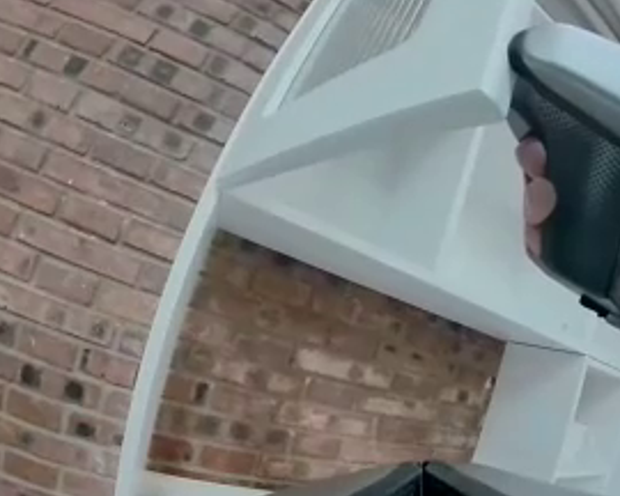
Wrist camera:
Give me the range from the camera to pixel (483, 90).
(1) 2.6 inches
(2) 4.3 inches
(2)
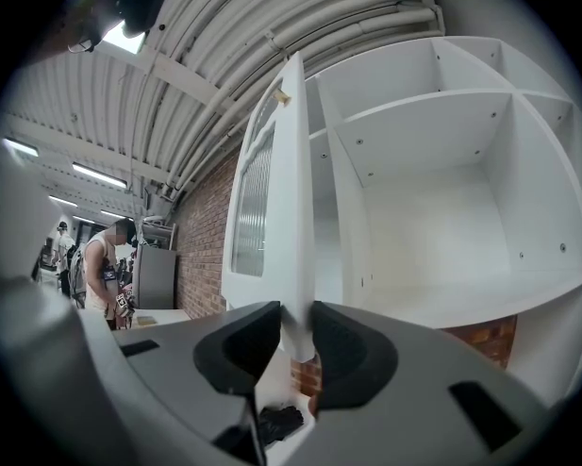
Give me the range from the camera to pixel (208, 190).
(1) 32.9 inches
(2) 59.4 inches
(2)
